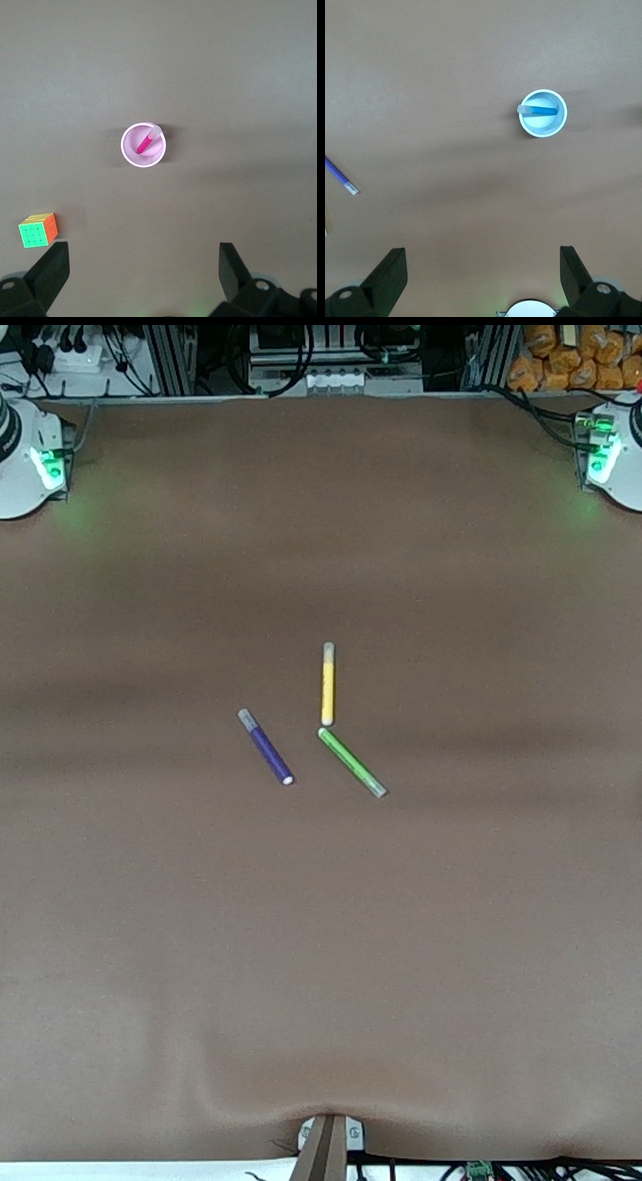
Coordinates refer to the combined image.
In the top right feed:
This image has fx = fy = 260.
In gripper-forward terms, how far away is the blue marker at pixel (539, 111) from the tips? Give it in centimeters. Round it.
roughly 37 cm

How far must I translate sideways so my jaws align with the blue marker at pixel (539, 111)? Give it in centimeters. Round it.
right: 9 cm

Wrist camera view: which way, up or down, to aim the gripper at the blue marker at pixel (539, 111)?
up

